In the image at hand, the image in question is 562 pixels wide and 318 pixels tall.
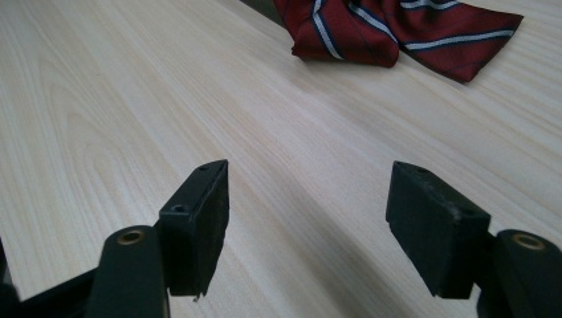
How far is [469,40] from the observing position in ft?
0.55

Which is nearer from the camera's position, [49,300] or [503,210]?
[49,300]

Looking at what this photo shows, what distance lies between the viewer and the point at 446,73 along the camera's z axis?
6.62 inches

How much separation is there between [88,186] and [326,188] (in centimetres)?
14.8

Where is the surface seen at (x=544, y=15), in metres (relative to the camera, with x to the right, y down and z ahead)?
(0.163, -0.089, 0.177)

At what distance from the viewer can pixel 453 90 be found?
0.17 metres

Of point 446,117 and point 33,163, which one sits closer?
point 446,117

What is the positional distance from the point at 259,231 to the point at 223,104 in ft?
0.29

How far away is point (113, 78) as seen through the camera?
219 millimetres

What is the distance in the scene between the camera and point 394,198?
9.8cm

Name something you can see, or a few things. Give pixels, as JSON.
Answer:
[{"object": "red striped bow tie", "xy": [399, 29]}]

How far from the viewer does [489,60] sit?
0.17 m

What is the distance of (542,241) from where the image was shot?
64 mm

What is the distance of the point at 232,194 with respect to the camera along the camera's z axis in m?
0.16

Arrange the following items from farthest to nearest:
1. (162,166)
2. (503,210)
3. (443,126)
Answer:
(162,166) → (443,126) → (503,210)

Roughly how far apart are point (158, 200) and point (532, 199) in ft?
0.63

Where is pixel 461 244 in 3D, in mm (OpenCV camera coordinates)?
(43, 20, 68)

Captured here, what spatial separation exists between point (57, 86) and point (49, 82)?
1.1cm
